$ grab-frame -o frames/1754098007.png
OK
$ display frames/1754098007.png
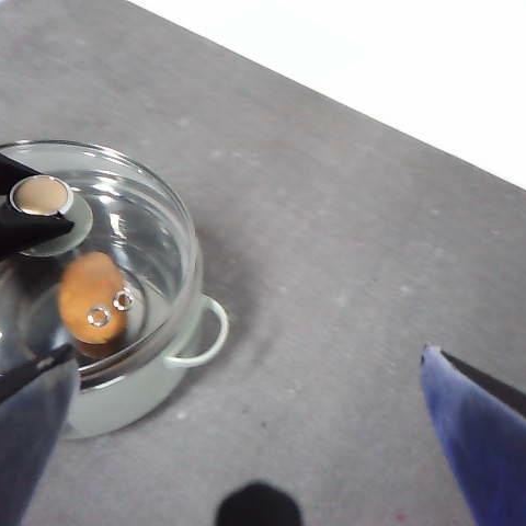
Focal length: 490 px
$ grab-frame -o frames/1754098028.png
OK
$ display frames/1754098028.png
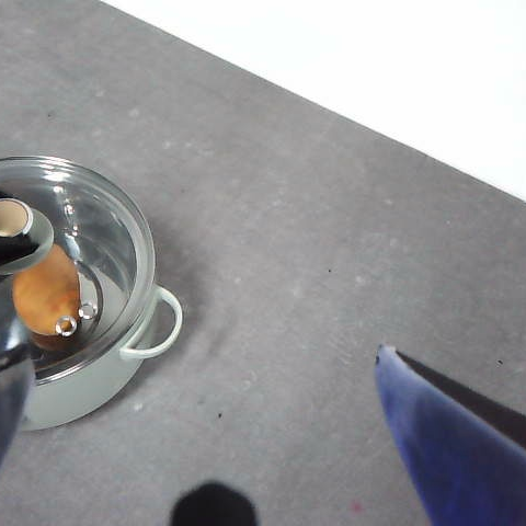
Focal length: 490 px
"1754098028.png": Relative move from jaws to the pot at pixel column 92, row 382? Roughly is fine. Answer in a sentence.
The move is 10 cm to the left, 18 cm down and 25 cm forward.
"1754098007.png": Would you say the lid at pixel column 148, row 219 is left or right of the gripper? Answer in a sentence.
For the lid at pixel column 148, row 219, it's left.
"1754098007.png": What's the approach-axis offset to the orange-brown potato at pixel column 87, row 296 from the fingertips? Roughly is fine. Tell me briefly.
30 cm along the approach axis.
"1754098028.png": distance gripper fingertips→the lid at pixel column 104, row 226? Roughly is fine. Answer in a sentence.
Distance is 39 cm.
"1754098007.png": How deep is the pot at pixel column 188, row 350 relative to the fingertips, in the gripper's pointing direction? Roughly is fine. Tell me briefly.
Approximately 27 cm.
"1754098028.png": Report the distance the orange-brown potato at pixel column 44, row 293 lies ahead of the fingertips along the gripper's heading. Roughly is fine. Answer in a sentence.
That'd be 30 cm.
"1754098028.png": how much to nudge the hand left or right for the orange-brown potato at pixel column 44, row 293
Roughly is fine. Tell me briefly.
Best guess: 15 cm to the left.
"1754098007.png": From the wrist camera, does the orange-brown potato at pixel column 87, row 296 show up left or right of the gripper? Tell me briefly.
Left, that's it.
